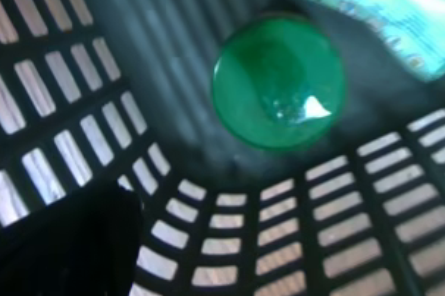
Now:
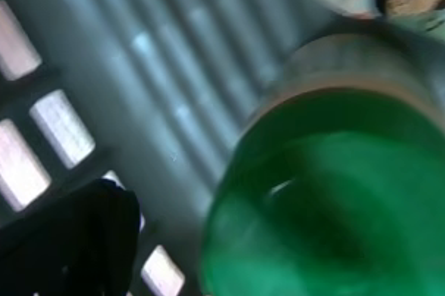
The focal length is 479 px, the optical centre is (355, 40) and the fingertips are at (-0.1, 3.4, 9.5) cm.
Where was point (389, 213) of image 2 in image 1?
[300, 62]
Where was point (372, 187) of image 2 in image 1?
[292, 48]
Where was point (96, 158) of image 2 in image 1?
[120, 83]
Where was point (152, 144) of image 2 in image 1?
[152, 81]
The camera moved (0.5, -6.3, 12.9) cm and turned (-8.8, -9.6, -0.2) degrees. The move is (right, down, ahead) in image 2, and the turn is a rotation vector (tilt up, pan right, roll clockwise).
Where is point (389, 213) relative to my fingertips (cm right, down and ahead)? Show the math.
In image 1: (300, 62)
Lens distortion: small
With the camera's turn undone = (300, 62) rotated by (8.8, 9.6, 0.2) degrees = (381, -12)
Disparity in y = -12 − 213 = -225 px
Pixels from centre = -12 − 40 = -52 px
Depth = (focal length × move down − pixels from centre × move ahead) ÷ disparity = (479 × (-6.3) − (-52) × 12.9) ÷ (-225) = (-3017.7 − (-670.8)) ÷ (-225) = -2346.9 ÷ (-225) = 10.4 cm
Right of the camera = (x − centre x) × depth ÷ focal length = (389 − 355) × 10.4 ÷ 479 = 0.7 cm
Down from the camera = (y − centre y) × depth ÷ focal length = (213 − 40) × 10.4 ÷ 479 = 3.8 cm
Offset = (right, down, depth) − fingertips = (0.7, 3.8, 10.4) − (-0.1, 3.4, 9.5) = (0.8, 0.4, 0.9) cm
Between the fingers? maybe
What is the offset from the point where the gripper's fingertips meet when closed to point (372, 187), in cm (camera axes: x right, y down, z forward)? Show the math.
In image 1: (292, 48)
Lens distortion: small
With the camera's turn undone = (292, 48) rotated by (8.8, 9.6, 0.2) degrees = (373, -26)
Disparity in y = -26 − 187 = -213 px
Pixels from centre = -26 − 40 = -66 px
Depth = (focal length × move down − pixels from centre × move ahead) ÷ disparity = (479 × (-6.3) − (-66) × 12.9) ÷ (-213) = (-3017.7 − (-851.4)) ÷ (-213) = -2166.3 ÷ (-213) = 10.2 cm
Right of the camera = (x − centre x) × depth ÷ focal length = (372 − 355) × 10.2 ÷ 479 = 0.4 cm
Down from the camera = (y − centre y) × depth ÷ focal length = (187 − 40) × 10.2 ÷ 479 = 3.1 cm
Offset = (right, down, depth) − fingertips = (0.4, 3.1, 10.2) − (-0.1, 3.4, 9.5) = (0.5, -0.3, 0.7) cm
Between the fingers? maybe
